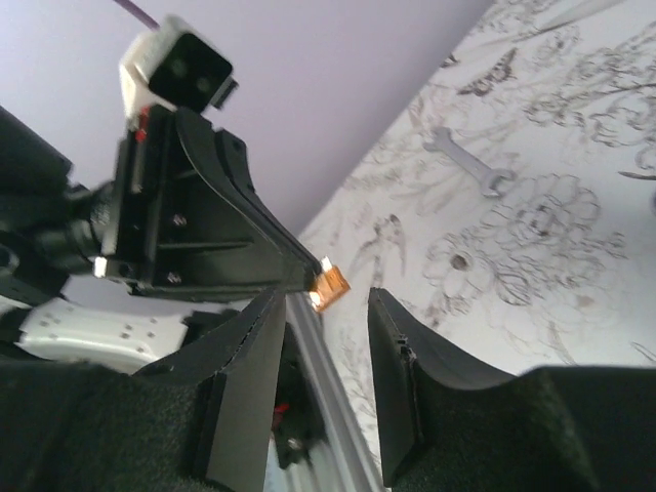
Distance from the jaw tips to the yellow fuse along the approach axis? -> ~1.4 centimeters
